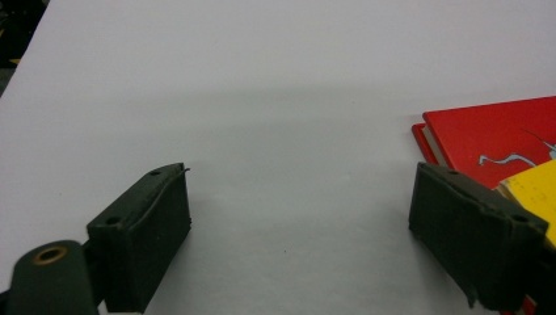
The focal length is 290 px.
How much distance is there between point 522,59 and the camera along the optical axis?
145mm

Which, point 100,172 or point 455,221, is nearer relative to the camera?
point 455,221

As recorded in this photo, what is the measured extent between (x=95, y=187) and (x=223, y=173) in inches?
1.90

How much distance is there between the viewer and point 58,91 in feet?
0.425

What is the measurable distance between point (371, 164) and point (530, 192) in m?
0.049

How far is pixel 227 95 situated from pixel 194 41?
42mm

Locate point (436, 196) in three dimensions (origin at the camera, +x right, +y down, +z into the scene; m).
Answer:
(0.043, 0.010, 0.077)

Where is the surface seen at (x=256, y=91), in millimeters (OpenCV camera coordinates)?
(-10, -31, 131)

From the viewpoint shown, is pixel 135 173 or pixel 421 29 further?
pixel 421 29

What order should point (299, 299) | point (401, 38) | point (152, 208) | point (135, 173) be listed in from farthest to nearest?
point (401, 38)
point (135, 173)
point (299, 299)
point (152, 208)

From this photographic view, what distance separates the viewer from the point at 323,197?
106 mm

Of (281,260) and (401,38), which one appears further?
(401,38)

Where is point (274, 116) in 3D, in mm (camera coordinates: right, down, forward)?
(-2, -18, 124)

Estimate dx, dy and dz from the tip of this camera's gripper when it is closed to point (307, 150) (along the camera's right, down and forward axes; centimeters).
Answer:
(0.2, -1.0, 0.2)

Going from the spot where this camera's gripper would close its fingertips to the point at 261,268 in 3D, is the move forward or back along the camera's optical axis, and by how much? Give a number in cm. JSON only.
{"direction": "back", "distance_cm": 2.0}

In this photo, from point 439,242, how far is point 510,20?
15.8cm

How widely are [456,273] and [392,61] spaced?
4.19 inches

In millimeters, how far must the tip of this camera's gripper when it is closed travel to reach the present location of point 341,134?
25

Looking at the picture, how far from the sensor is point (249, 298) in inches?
3.51

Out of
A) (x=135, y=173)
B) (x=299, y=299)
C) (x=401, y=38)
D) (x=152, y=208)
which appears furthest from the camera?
(x=401, y=38)

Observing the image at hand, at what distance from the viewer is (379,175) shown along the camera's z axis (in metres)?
0.111

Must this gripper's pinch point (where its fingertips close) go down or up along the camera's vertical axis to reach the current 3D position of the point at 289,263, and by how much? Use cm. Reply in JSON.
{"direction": "down", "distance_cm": 2.8}

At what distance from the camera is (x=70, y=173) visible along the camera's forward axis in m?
0.109

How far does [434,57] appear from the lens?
0.144 meters

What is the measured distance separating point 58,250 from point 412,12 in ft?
0.625

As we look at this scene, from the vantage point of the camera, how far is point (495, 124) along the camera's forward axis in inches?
4.28

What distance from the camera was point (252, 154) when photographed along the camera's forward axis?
0.115 meters
